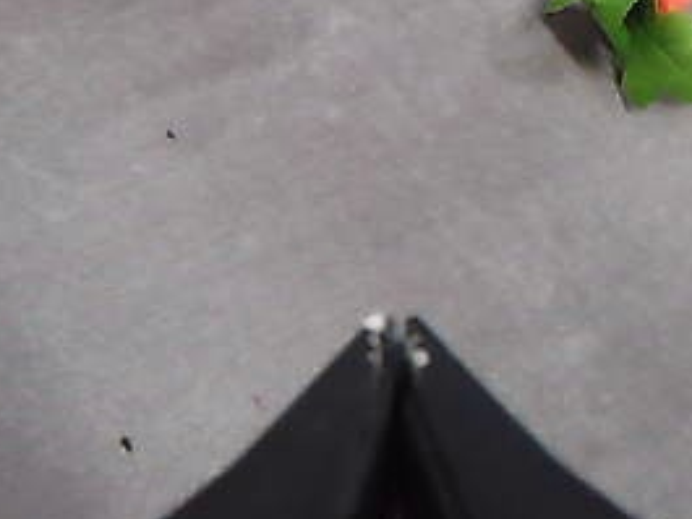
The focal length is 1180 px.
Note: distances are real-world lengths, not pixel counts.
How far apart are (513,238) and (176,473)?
0.158 metres

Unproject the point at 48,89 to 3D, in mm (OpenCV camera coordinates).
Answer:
(-110, -63, 441)

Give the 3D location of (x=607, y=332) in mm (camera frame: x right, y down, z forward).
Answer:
(97, 27, 442)

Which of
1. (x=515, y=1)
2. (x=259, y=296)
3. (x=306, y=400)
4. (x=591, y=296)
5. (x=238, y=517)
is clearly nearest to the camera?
(x=238, y=517)

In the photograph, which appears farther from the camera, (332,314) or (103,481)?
(332,314)

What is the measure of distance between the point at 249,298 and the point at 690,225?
18.9 centimetres

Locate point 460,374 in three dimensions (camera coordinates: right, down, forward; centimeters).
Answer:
(1.1, 1.1, 11.6)

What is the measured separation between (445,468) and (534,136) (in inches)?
15.81

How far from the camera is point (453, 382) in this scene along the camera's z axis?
0.115 meters

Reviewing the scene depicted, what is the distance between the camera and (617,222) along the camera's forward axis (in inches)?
18.61

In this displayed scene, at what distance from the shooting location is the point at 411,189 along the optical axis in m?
0.456

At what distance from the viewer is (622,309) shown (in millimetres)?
450

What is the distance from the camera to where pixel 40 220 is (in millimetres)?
411

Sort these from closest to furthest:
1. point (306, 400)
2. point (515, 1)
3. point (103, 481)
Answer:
1. point (306, 400)
2. point (103, 481)
3. point (515, 1)

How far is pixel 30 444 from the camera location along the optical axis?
37.0cm

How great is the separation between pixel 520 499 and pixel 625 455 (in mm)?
339

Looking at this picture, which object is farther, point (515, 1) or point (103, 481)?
point (515, 1)

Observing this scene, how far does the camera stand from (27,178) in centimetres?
41.9

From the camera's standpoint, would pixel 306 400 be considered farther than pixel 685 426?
No

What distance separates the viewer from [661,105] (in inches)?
20.34

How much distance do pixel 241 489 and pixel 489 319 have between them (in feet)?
1.125

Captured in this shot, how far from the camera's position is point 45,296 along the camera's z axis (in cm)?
39.6

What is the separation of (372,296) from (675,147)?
166 millimetres
